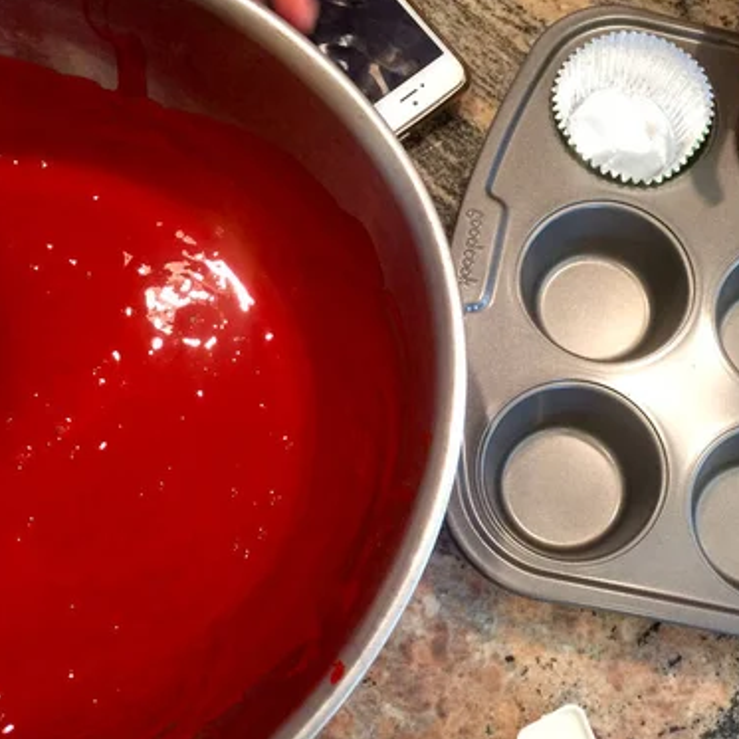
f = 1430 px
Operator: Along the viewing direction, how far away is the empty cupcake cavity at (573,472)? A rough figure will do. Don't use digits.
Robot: Five hundred fifty-six millimetres.
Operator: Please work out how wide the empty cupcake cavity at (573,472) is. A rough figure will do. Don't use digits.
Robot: Seventy-one millimetres.
